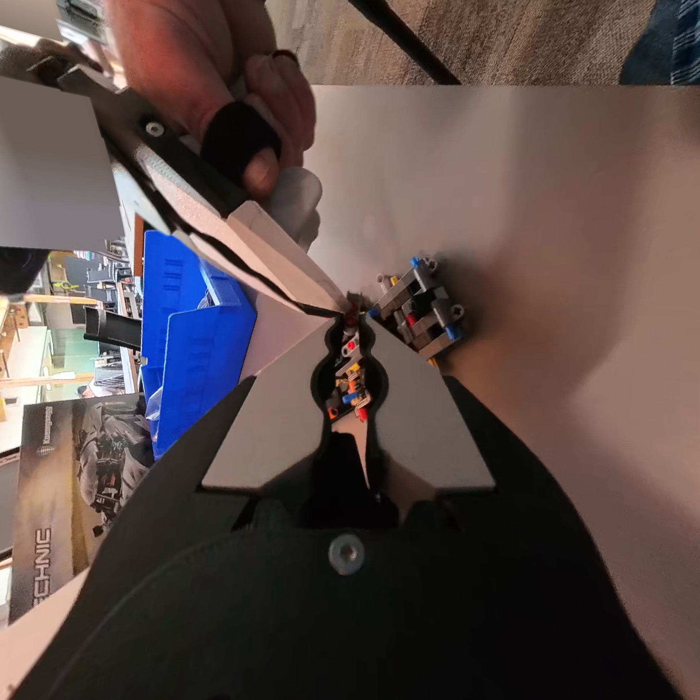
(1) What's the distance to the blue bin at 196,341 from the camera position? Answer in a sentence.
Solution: In this image, the depth of the blue bin at 196,341 is roughly 35 centimetres.
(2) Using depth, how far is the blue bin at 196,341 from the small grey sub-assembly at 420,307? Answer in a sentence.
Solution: The vector from the blue bin at 196,341 to the small grey sub-assembly at 420,307 has a length of 29 centimetres.
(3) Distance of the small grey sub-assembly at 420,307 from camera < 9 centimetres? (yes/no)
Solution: No
